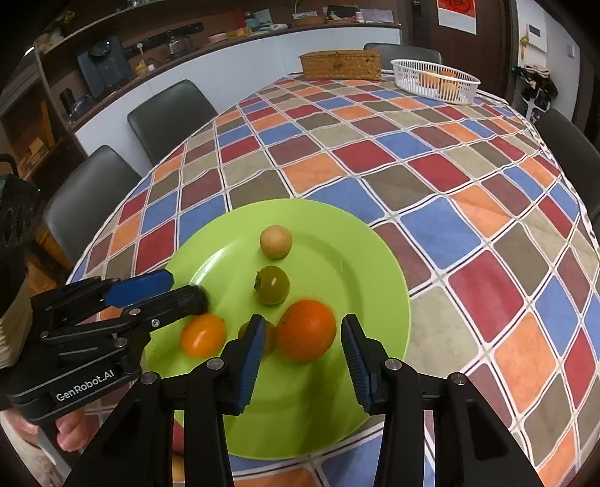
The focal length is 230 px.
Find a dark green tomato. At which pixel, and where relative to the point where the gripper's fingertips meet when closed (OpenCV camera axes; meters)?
(273, 285), offset (-0.023, -0.017, 0.034)

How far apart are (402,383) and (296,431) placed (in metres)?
0.094

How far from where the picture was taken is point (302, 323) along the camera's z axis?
12.6cm

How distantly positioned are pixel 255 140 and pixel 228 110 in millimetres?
304

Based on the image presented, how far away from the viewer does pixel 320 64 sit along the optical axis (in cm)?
53.9

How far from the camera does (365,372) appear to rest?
70 mm

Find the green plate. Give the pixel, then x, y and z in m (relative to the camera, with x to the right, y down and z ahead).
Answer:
[360,262], at (0.044, 0.003, 0.175)

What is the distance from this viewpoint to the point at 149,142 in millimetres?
680

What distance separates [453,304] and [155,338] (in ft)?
0.825

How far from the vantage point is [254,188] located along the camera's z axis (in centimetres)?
27.8

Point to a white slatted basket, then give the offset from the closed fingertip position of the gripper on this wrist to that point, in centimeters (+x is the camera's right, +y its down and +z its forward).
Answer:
(435, 80), offset (31.9, -46.8, 23.8)

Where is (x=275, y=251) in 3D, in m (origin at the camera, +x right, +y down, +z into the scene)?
(-0.023, -0.006, 0.190)

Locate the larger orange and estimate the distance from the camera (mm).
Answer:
[306,332], 123 mm

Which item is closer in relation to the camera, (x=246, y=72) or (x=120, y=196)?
(x=120, y=196)

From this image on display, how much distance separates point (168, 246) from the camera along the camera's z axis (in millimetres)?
250

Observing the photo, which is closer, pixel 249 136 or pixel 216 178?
pixel 216 178

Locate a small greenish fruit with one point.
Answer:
(272, 337)

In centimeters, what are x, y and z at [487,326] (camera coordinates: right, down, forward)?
(14.9, 5.5, 13.7)

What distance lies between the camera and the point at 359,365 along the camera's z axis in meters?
0.074

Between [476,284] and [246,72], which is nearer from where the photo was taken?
[476,284]

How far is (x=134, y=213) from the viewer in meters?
0.321

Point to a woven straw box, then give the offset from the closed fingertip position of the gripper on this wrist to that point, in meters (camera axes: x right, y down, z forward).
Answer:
(339, 64), offset (0.111, -0.631, 0.392)

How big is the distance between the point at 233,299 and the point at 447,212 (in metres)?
0.227
